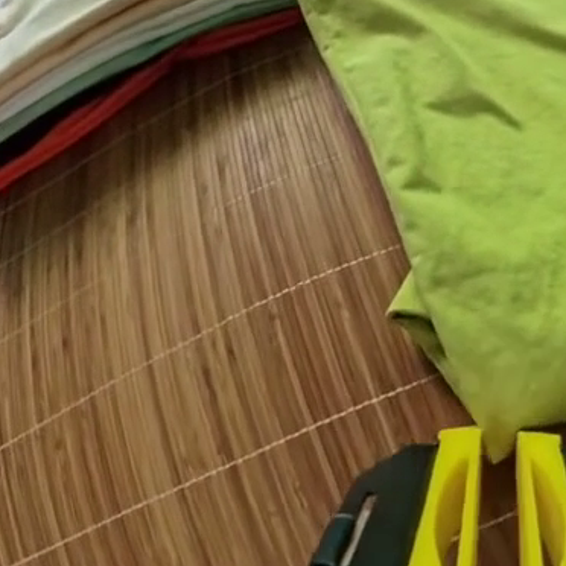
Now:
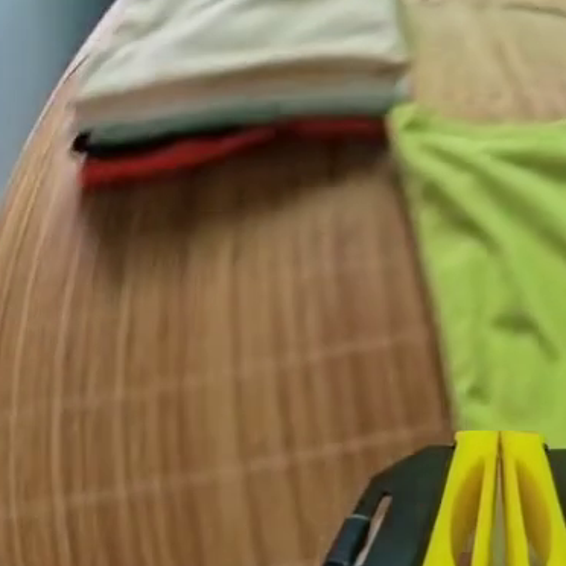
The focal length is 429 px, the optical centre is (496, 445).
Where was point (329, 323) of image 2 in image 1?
[249, 269]
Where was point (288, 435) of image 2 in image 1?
[220, 433]
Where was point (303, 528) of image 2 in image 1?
[260, 545]
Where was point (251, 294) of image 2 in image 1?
[155, 261]
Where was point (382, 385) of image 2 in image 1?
[331, 335]
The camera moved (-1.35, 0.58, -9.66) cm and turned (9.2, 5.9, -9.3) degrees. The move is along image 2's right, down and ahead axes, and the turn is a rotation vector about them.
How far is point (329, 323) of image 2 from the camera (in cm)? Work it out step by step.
Match in image 1: (249, 269)
Lens distortion: too large to triangulate
Depth ≈ 28.7 cm
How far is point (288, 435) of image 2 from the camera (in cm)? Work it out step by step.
Match in image 1: (220, 433)
Lens distortion: too large to triangulate
Depth ≈ 26.7 cm
